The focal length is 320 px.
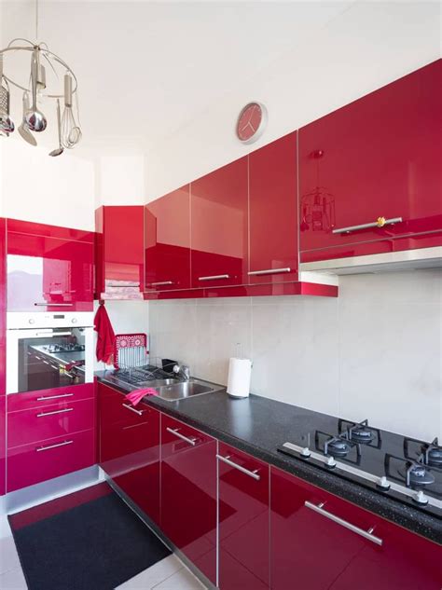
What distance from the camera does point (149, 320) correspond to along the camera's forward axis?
3.07 meters

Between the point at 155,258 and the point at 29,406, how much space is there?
1353mm

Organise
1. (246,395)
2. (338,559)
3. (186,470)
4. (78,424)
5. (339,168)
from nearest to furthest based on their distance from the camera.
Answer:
(338,559) → (339,168) → (186,470) → (246,395) → (78,424)

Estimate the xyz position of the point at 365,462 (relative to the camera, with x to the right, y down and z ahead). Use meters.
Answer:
(0.49, 0.57, 1.11)

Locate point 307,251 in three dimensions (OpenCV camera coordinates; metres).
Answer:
(0.37, -0.19, 1.38)

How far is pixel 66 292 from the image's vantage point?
8.07 feet

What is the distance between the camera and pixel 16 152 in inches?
91.2

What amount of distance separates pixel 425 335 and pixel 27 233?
8.13 feet

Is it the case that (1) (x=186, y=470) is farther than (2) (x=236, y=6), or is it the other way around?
(1) (x=186, y=470)

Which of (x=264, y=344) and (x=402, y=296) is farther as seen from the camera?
(x=264, y=344)

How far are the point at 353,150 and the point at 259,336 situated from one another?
1.15m

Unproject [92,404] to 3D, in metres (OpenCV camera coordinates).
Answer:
(-1.01, 0.86, 2.56)

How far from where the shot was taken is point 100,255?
258 cm

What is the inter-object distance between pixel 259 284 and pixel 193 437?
2.67 ft

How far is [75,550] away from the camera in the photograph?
6.13 ft

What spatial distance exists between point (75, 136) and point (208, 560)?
1.90 meters

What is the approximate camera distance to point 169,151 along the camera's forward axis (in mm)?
2369

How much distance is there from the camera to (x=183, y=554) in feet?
5.60

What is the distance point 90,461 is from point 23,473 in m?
0.46

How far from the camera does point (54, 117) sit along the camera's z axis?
6.95 ft

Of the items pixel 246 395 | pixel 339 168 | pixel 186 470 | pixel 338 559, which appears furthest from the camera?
pixel 246 395

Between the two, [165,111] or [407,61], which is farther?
[165,111]

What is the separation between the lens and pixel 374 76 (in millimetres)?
1257
